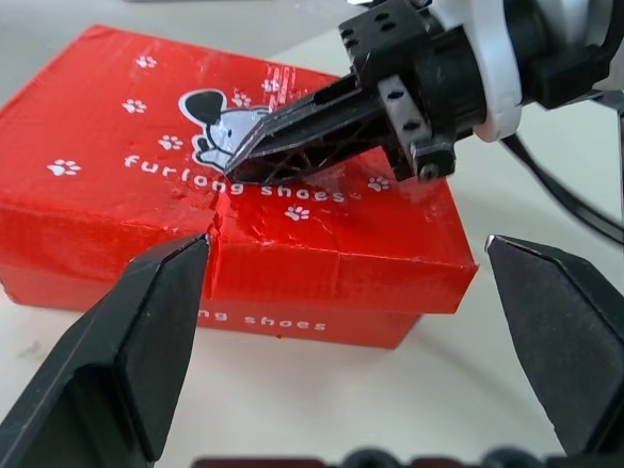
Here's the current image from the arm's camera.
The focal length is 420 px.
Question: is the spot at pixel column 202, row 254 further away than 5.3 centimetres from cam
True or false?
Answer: true

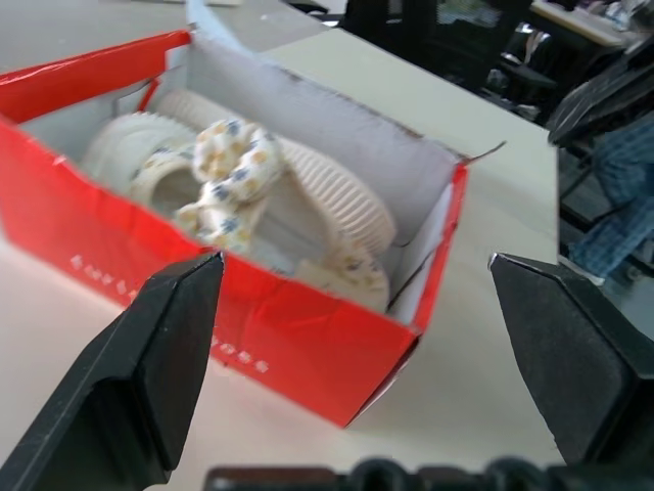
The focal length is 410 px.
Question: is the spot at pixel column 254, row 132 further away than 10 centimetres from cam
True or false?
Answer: true

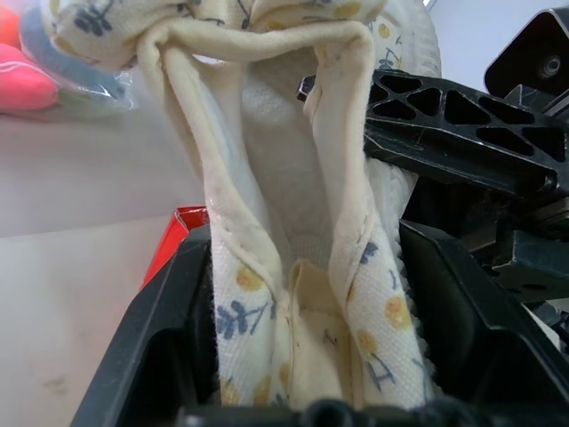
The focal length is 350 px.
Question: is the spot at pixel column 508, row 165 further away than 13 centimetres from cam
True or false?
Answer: false

